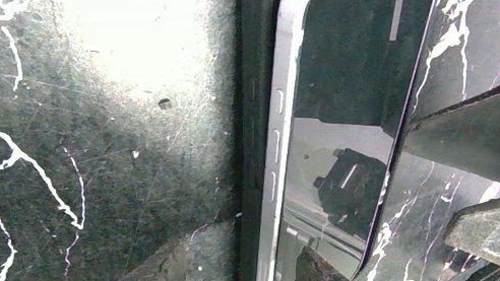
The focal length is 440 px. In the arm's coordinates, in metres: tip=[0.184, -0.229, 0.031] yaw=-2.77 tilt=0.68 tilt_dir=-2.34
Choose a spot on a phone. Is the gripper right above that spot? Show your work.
Phone: at (324, 109)
Spot straight below the gripper: (214, 229)
Offset right in the image: about 0.030 m
Offset up in the image: about 0.046 m
Image right, in the arm's axes = (cos(yaw), sin(yaw)) = (cos(-2.77), sin(-2.77)) = (-0.932, -0.363)
Image up, in the arm's axes = (-sin(yaw), cos(yaw)) = (0.363, -0.932)
Move = offset right * image right + offset up * image up = 0.030 * (-0.932, -0.363) + 0.046 * (0.363, -0.932) = (-0.011, -0.054) m
New position = tip + move = (0.184, -0.229) + (-0.011, -0.054) = (0.173, -0.283) m
Distance to move = sqrt((-0.011)^2 + (-0.054)^2) = 0.055 m
Lined up (within 0.02 m)? 0.055 >= 0.02, so no
